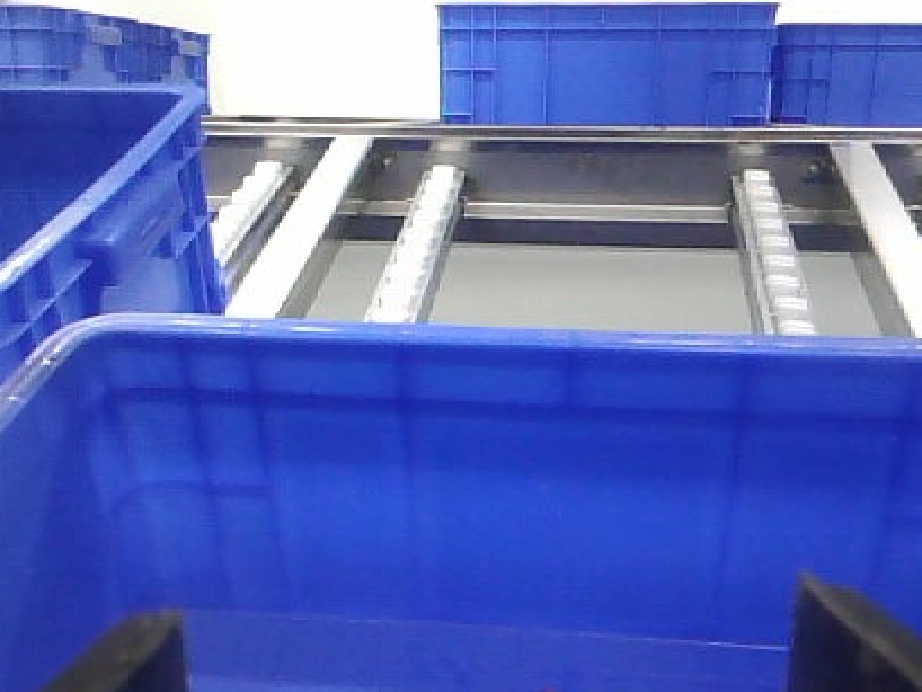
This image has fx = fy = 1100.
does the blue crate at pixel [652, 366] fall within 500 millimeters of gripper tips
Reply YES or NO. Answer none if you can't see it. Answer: YES
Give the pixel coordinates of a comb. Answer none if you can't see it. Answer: none
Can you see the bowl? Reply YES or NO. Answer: NO
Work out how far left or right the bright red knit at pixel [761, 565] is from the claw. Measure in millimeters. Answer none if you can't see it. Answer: none
